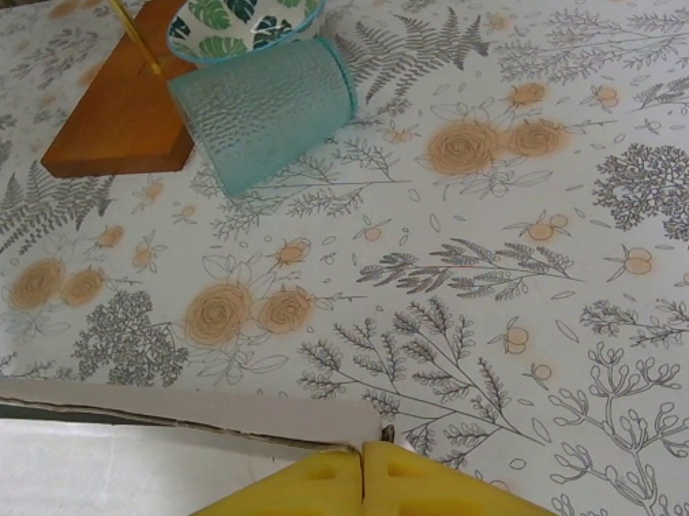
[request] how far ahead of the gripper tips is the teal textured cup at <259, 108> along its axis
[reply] About 24.0 centimeters
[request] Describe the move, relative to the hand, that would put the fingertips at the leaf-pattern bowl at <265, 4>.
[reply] Left 7.0 centimeters; up 8.5 centimeters; forward 39.9 centimeters
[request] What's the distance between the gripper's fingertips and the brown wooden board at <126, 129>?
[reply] About 37.6 centimeters
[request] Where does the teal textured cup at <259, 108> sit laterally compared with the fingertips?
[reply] Left 5.3 centimeters
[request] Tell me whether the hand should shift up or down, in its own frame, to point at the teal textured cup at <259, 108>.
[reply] Up
